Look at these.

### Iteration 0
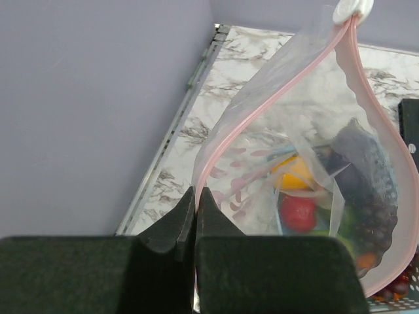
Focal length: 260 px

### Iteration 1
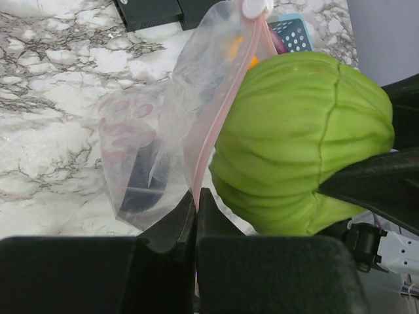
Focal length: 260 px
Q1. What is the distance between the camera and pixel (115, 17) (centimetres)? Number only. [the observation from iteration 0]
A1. 42.2

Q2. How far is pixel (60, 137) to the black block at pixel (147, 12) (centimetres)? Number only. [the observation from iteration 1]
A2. 24.6

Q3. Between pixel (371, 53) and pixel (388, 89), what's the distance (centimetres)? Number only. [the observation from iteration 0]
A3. 11.0

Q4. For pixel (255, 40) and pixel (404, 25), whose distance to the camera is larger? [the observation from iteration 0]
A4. pixel (255, 40)

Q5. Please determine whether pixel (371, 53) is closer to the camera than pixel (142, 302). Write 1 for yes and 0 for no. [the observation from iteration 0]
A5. 0

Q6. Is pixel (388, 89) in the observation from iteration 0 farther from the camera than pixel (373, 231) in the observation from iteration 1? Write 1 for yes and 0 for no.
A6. 1

